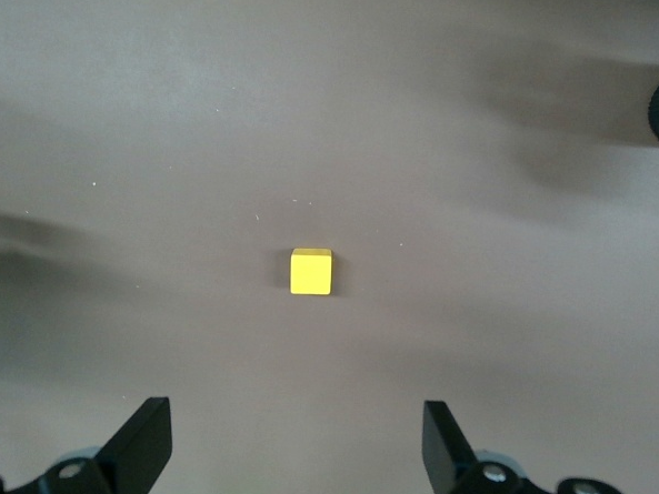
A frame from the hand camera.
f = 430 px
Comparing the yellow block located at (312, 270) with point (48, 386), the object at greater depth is point (48, 386).
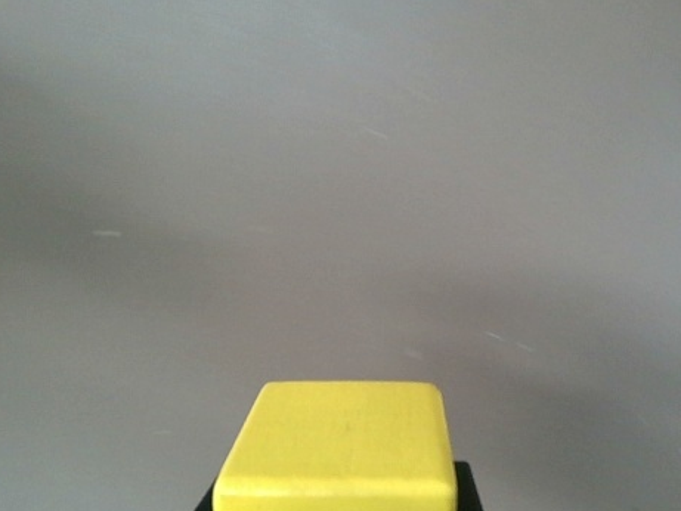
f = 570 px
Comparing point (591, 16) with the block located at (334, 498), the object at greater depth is point (591, 16).
